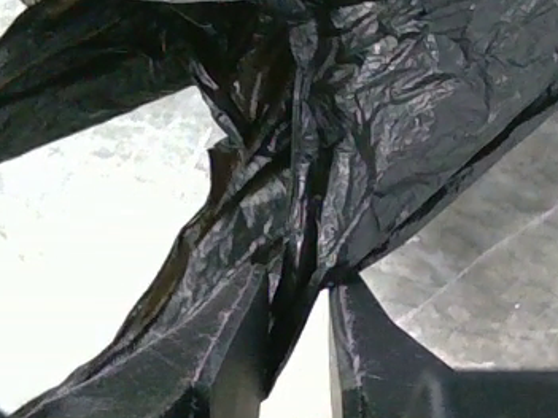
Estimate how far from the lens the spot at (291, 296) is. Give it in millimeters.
It's about 140 millimeters away.
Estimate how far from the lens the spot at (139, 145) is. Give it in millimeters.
It's about 374 millimeters away.
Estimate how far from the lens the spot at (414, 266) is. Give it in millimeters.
It's about 311 millimeters away.
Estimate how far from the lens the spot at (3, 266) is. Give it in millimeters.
It's about 420 millimeters away.
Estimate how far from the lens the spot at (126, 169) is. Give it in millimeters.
It's about 378 millimeters away.
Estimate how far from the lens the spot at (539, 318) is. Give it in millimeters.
It's about 288 millimeters away.
